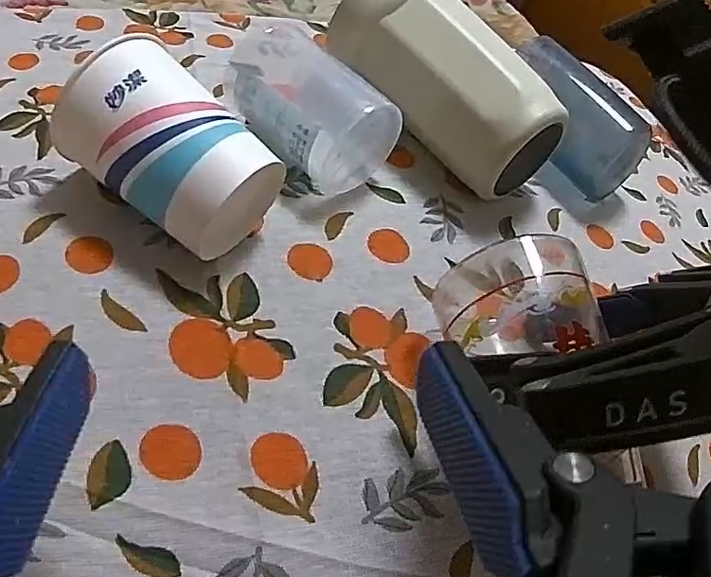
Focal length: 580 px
Depth order question: does the cream tumbler at pixel (453,83) come after the blue cup at pixel (585,131) going away from the camera?
no
Depth order question: does the spot at (43,42) come after the striped paper cup at pixel (168,159) going away from the camera?
yes
Depth order question: does the spot at (38,495) come after the spot at (232,550) going away from the camera?
no
